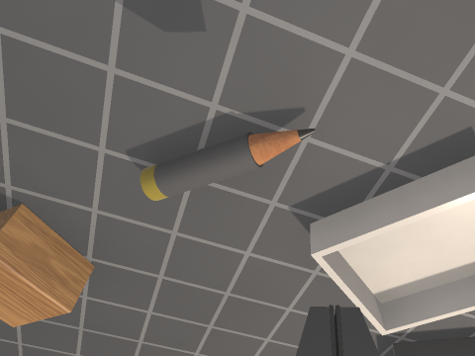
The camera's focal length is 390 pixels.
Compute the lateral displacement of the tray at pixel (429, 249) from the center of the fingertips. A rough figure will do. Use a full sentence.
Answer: The left/right displacement of the tray at pixel (429, 249) relative to the tool tip is 0.07 meters right.
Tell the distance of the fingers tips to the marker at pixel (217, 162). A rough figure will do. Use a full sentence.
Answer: The marker at pixel (217, 162) sits 0.10 meters from the gripper's fingertips.
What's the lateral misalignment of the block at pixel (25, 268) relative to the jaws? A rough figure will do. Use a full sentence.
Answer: The arm's lateral step to align the jaws with the block at pixel (25, 268) is 0.17 meters left.
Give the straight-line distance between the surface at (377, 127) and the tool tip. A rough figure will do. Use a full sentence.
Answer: Measured from the fingertips, the surface at (377, 127) is 0.10 meters away.
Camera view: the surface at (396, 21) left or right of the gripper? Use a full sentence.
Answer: To line up with the surface at (396, 21), the gripper must shift right.
